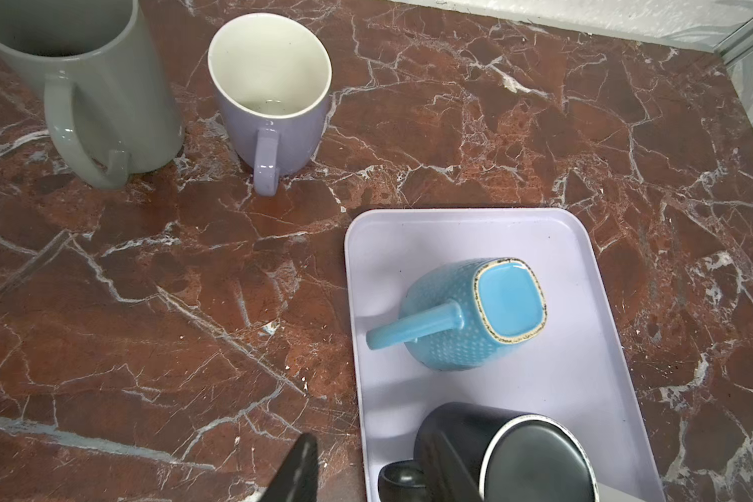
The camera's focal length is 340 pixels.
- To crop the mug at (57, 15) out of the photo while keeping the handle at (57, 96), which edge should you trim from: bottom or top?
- top
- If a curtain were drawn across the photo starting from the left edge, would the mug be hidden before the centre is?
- yes
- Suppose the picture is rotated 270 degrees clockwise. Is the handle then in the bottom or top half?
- bottom
